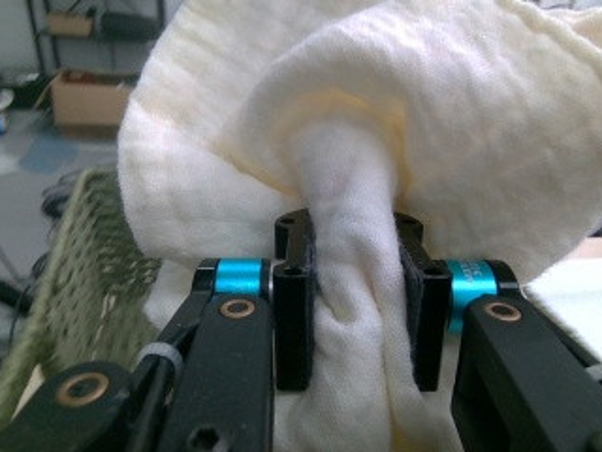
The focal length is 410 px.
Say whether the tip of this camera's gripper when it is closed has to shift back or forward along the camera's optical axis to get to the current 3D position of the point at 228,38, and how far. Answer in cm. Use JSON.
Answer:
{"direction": "forward", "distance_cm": 2.7}

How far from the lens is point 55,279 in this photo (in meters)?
0.202

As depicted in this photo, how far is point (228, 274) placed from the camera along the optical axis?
8.2 centimetres

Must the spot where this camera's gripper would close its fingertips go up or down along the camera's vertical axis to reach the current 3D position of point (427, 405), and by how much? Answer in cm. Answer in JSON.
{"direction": "down", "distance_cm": 2.9}

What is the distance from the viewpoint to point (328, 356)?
0.082 m

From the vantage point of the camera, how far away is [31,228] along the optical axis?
154.4 cm

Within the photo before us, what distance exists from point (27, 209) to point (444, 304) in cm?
193.9

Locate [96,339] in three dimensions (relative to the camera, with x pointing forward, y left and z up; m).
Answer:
(0.307, 0.153, -0.085)

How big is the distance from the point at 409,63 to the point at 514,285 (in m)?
0.054

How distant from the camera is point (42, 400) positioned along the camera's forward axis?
0.052m

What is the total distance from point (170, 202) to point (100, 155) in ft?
7.495

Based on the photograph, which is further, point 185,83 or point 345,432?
point 185,83

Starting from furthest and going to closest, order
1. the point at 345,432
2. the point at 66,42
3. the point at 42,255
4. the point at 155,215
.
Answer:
the point at 66,42 → the point at 42,255 → the point at 155,215 → the point at 345,432

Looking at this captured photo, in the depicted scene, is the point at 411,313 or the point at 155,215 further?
the point at 155,215

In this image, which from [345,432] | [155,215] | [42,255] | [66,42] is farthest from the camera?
[66,42]

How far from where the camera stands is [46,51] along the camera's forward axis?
8.161 feet

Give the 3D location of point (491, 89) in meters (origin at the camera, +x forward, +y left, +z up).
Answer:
(0.093, -0.044, 0.031)

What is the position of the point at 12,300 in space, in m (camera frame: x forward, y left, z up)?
(1.026, 0.726, -0.187)

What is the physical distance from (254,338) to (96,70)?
307.9 centimetres

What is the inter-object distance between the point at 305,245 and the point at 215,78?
3.20 inches

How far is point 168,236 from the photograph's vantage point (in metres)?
0.122

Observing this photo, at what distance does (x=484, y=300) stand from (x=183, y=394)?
2.11 inches

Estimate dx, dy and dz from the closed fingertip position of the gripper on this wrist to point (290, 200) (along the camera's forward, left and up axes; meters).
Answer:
(0.014, 0.014, 0.015)

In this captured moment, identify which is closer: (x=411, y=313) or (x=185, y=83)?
(x=411, y=313)

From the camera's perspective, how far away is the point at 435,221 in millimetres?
113

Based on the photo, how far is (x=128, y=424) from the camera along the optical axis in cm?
5.3

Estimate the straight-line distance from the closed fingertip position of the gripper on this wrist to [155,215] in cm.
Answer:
5.5
